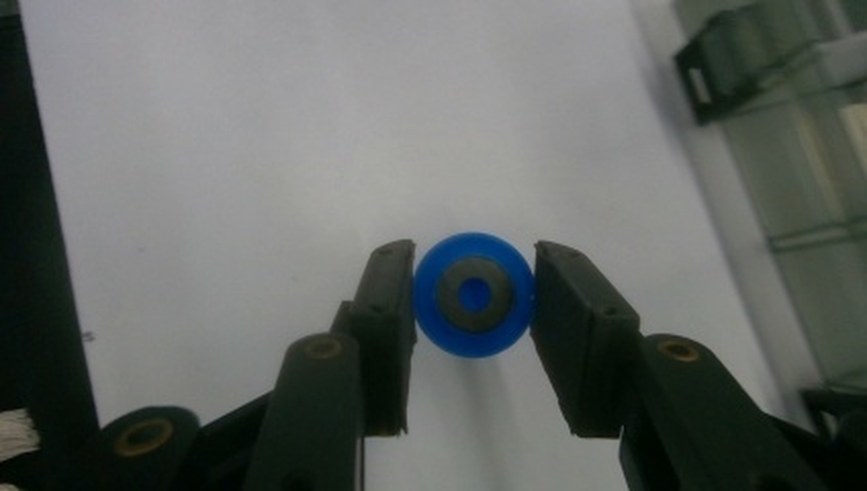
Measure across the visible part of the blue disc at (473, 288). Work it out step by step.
Real span ≈ 2.4 cm
Edges: (473, 234), (473, 356)
Apparent span = 356 − 234 = 122 px
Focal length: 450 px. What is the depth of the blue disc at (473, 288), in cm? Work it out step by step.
Distance = focal length × real span / apparent span = 450 × 2.4 / 122 = 8.9 cm
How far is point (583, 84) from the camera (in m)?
0.153
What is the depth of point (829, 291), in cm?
12.9
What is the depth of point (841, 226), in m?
0.119
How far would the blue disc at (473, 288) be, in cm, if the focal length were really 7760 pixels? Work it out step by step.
Distance = focal length × real span / apparent span = 7760 × 2.4 / 122 = 152.7 cm
